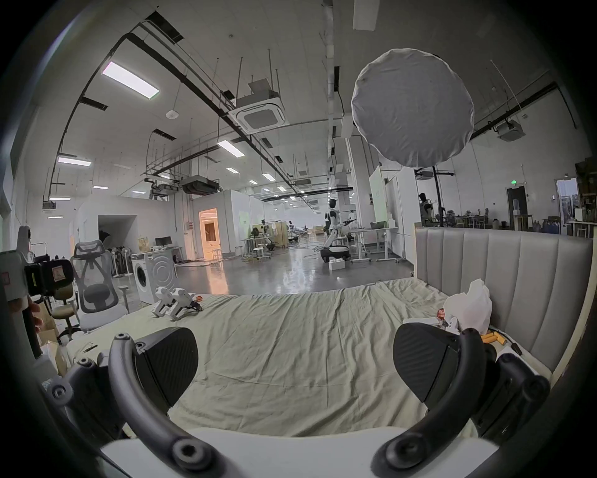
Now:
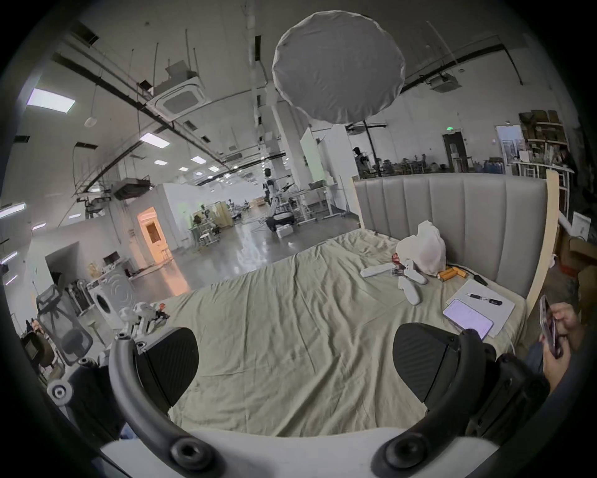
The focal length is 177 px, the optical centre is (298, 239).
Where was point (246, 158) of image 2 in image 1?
[314, 185]
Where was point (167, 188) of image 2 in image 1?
[234, 195]
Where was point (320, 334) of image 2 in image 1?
[345, 371]
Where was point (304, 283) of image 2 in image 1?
[344, 319]
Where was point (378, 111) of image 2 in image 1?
[447, 158]
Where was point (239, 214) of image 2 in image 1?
[296, 238]
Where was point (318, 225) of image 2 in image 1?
[371, 266]
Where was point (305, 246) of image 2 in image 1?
[353, 284]
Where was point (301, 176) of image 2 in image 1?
[364, 214]
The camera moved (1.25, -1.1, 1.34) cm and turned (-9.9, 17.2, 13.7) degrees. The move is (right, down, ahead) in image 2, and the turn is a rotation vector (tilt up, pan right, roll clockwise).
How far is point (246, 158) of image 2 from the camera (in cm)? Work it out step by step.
In image 1: (314, 185)
Lens distortion: too large to triangulate
Depth by eye: about 722.7 cm
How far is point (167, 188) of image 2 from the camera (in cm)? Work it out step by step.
In image 1: (234, 195)
Lens distortion: too large to triangulate
Depth by eye: about 580.8 cm
